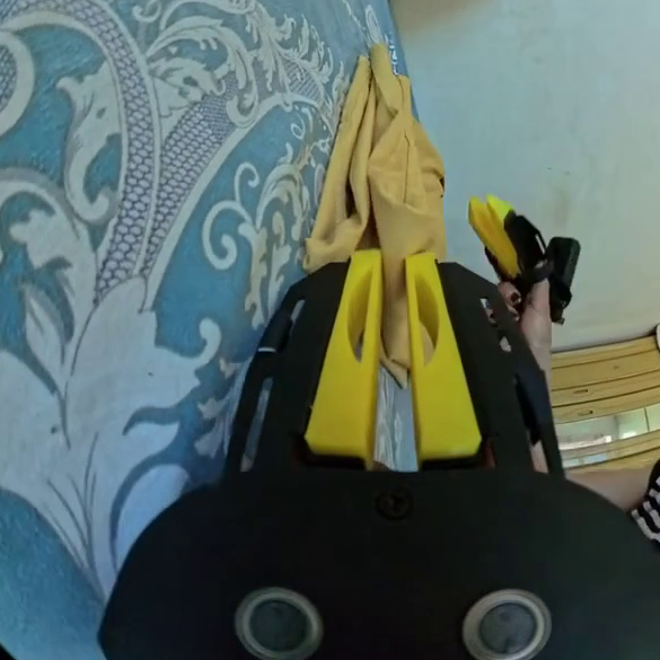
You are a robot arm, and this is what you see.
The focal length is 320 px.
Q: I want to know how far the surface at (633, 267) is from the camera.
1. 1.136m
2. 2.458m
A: 1
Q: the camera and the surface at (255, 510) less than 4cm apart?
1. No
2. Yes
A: 1
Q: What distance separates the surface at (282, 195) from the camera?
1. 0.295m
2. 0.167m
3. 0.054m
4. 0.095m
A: 2
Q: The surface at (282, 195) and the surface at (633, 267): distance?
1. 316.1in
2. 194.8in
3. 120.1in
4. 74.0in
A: 4
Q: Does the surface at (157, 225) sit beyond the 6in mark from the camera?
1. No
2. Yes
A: 1
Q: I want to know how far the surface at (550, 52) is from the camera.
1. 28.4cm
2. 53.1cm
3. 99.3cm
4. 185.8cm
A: 2
